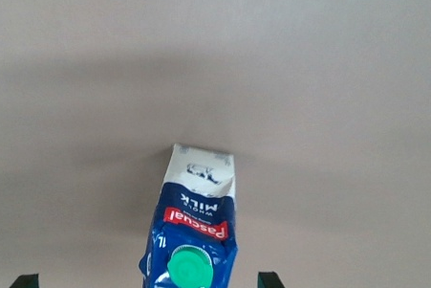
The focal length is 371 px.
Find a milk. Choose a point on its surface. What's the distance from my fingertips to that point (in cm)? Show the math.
Where the fingertips would meet: pixel (149, 278), depth ≈ 16.4 cm
Milk: pixel (190, 243), depth ≈ 29.7 cm
Forward = object depth − fingertip depth = 29.7 − 16.4 = 13.3 cm
Right of the fingertips ≈ 2.5 cm
Down from the fingertips ≈ 2.0 cm
Distance = √(forward² + right² + down²) = √(13.3² + 2.5² + 2.0²) = 13.7 cm
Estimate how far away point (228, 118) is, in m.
0.45
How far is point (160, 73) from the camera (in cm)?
43.9
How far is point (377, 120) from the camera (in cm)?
43.5
